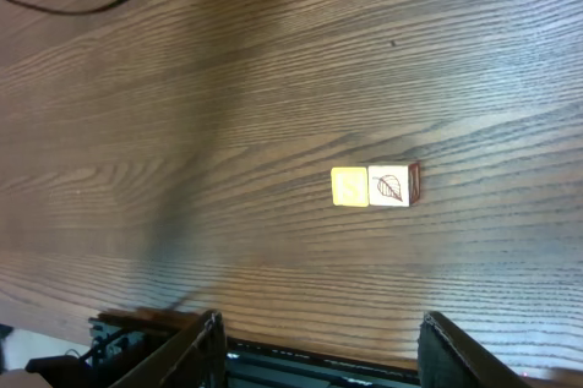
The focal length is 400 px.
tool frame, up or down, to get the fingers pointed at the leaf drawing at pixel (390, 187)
down
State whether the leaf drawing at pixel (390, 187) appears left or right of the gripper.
right
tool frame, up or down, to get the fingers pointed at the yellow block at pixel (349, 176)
down
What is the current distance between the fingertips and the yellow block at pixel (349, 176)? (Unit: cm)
21.3
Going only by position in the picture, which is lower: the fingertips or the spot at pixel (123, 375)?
the spot at pixel (123, 375)
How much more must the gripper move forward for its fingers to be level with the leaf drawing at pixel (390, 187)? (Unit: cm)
19.0
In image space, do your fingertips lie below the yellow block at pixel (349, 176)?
yes
